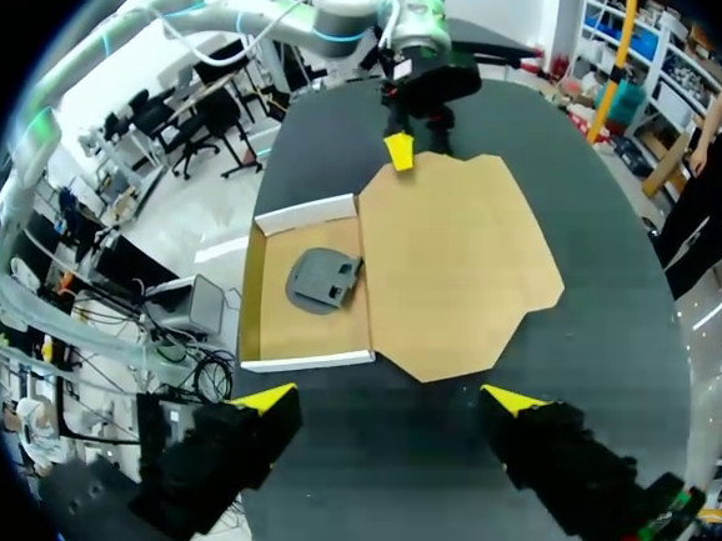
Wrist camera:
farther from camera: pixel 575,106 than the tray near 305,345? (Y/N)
Y
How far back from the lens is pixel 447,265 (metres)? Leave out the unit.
0.235
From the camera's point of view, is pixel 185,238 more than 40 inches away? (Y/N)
Y
